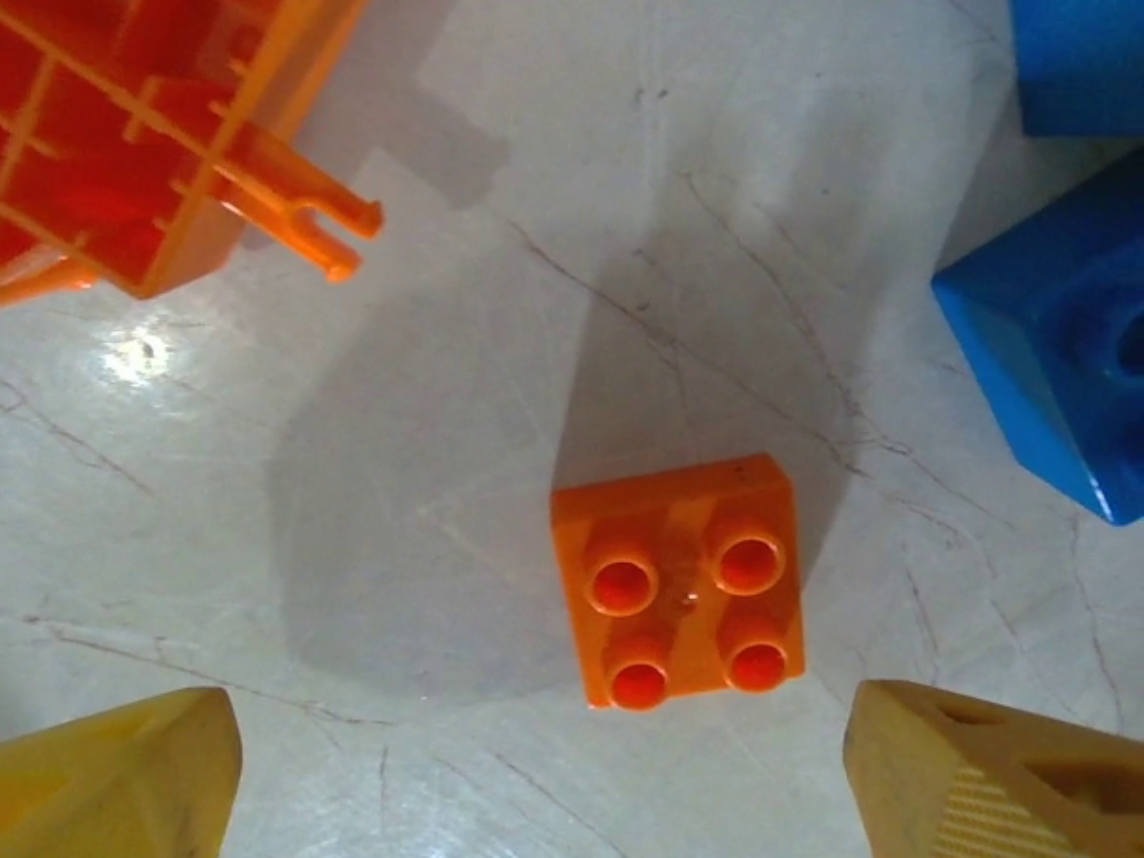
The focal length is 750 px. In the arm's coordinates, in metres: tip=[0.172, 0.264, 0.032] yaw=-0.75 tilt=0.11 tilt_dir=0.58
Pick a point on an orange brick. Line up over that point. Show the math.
Orange brick: at (679, 561)
Spot straight below the gripper: (535, 626)
Offset right in the image ≈ 0.018 m
Offset up in the image ≈ 0.017 m
Image right, in the arm's axes = (cos(yaw), sin(yaw)) = (cos(-0.75), sin(-0.75)) = (0.732, -0.682)
Image up, in the arm's axes = (-sin(yaw), cos(yaw)) = (0.682, 0.732)
Move = offset right × image right + offset up × image up = 0.018 × (0.732, -0.682) + 0.017 × (0.682, 0.732) = (0.025, 0.000) m
Target = tip + move = (0.172, 0.264) + (0.025, 0.000) = (0.197, 0.264) m
Length of the move = √(0.025² + 0.000²) = 0.025 m
Already lined up (within 0.02 m)? 0.025 ≥ 0.02, so no
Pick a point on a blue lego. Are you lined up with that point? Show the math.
Blue lego: at (1040, 305)
Spot straight below the gripper: (535, 626)
Offset right in the image ≈ 0.052 m
Offset up in the image ≈ 0.051 m
Image right, in the arm's axes = (cos(yaw), sin(yaw)) = (cos(-0.75), sin(-0.75)) = (0.732, -0.682)
Image up, in the arm's axes = (-sin(yaw), cos(yaw)) = (0.682, 0.732)
Move = offset right × image right + offset up × image up = 0.052 × (0.732, -0.682) + 0.051 × (0.682, 0.732) = (0.073, 0.002) m
Target = tip + move = (0.172, 0.264) + (0.073, 0.002) = (0.245, 0.266) m
Length of the move = √(0.073² + 0.002²) = 0.073 m
Lined up (within 0.02 m)? 0.073 ≥ 0.02, so no
